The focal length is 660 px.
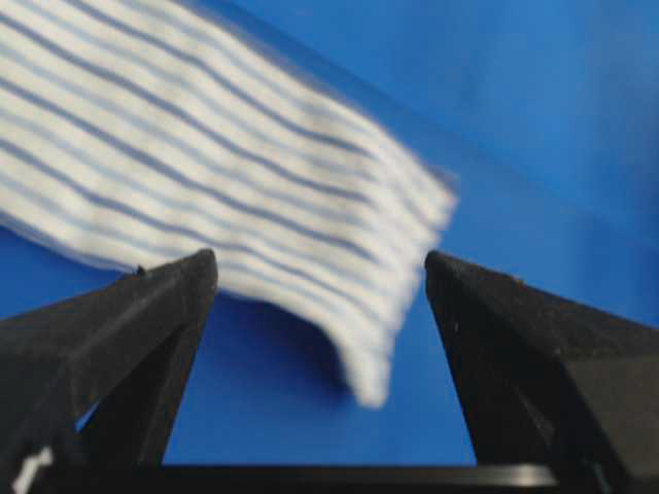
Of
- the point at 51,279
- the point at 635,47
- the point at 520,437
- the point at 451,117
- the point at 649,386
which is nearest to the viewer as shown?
the point at 649,386

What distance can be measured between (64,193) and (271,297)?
0.095 m

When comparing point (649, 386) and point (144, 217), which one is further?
point (144, 217)

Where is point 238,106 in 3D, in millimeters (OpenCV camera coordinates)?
(-38, -65, 312)

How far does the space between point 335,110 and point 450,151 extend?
8.3 cm

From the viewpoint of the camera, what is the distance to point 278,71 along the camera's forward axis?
12.78 inches

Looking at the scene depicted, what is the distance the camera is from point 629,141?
0.469m

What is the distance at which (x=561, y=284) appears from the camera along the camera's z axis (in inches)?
15.15

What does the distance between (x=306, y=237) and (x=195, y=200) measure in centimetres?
5.3

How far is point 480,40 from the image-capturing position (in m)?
0.429

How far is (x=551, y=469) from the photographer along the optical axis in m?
0.094

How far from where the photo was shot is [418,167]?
352 millimetres

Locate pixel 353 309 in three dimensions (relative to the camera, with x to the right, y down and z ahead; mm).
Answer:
(17, 31, 302)

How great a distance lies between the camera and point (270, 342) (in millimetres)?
288

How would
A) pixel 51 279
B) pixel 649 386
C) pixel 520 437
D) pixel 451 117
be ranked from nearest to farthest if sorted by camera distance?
pixel 649 386, pixel 520 437, pixel 51 279, pixel 451 117

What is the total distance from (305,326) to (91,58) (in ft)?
0.505

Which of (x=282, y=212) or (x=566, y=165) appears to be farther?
(x=566, y=165)

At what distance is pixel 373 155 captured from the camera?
13.27 inches

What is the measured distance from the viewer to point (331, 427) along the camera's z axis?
11.31 inches

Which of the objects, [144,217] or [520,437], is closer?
[520,437]

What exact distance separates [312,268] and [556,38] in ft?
0.948

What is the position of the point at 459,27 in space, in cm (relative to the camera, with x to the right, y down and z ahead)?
(9.2, -14.0, 42.4)

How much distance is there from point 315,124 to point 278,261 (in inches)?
3.07
